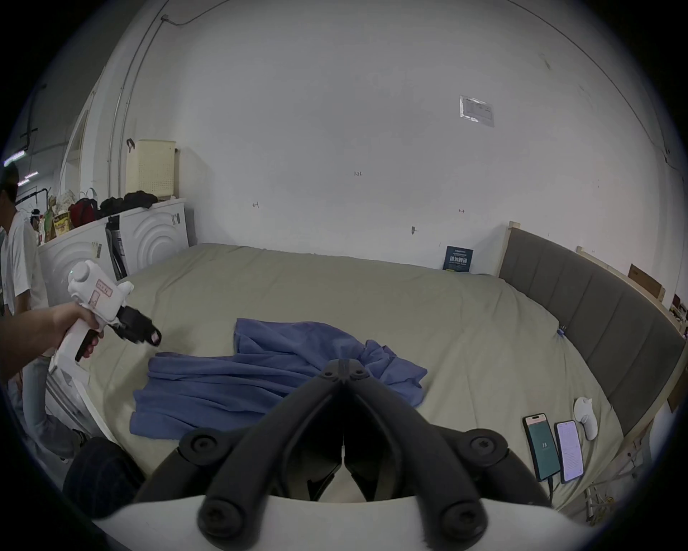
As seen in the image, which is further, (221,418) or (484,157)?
(484,157)

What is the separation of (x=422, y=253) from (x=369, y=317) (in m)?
0.710

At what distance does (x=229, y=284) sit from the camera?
0.721 m

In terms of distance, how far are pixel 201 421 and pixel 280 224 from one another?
3.750ft

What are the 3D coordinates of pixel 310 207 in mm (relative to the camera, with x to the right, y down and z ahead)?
(-195, -403, 1144)

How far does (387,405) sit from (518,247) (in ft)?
3.888

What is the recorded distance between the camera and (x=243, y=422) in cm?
25.9

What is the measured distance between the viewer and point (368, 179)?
40.78 inches

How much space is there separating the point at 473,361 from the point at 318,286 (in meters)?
0.572

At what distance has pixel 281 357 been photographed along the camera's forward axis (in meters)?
0.413

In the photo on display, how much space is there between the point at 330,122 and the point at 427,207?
73.0cm

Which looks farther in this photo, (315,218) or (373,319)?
(315,218)

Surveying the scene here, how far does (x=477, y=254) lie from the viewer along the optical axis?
1.070m

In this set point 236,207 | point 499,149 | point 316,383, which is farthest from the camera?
point 236,207

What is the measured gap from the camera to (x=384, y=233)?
3.715 ft

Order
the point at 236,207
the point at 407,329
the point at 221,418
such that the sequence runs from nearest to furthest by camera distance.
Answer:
the point at 221,418 < the point at 407,329 < the point at 236,207

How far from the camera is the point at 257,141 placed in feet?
3.375

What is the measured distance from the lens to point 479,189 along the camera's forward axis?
93.3 cm

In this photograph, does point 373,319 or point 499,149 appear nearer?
point 373,319

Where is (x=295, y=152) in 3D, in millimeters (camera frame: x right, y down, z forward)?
(-283, -720, 1033)

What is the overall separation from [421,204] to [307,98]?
0.928 meters

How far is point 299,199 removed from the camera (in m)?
1.137

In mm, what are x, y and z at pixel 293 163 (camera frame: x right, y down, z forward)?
(-297, -663, 1059)
